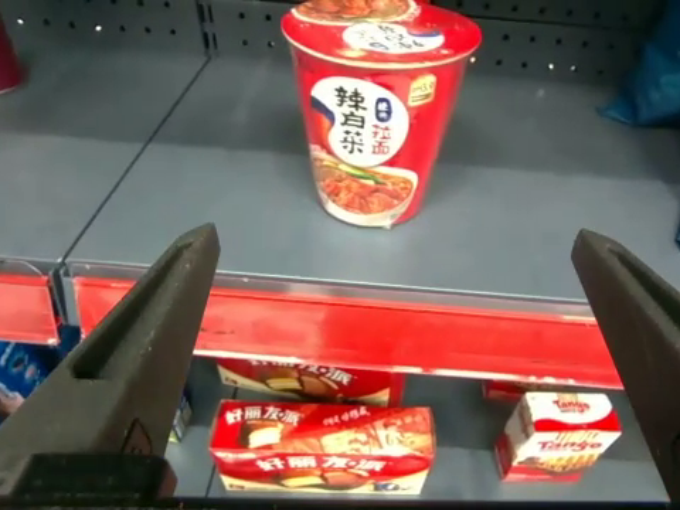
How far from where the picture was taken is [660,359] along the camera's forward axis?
0.272ft

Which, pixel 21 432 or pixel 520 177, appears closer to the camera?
pixel 21 432

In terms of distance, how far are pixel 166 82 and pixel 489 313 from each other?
13.69 inches

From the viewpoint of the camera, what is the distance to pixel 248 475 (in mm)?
521

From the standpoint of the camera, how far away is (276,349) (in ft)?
0.862

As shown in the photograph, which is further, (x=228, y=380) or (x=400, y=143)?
(x=228, y=380)

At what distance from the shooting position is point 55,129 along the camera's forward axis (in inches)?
14.26

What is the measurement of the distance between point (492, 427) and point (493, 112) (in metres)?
0.406

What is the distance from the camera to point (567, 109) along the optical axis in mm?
412

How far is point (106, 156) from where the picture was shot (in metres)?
0.340

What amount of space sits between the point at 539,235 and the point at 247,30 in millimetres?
342

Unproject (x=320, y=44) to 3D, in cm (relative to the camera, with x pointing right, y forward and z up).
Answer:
(-0.9, 22.6, 10.3)

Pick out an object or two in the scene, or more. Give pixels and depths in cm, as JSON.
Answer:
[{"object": "red cup noodle", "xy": [376, 105], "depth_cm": 23.1}]

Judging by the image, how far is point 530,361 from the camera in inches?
10.05

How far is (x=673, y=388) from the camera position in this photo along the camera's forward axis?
0.079m

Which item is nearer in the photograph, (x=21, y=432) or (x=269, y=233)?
(x=21, y=432)

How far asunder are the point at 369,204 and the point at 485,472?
0.446 meters

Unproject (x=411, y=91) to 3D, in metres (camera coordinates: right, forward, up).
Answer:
(0.035, 0.225, 0.081)
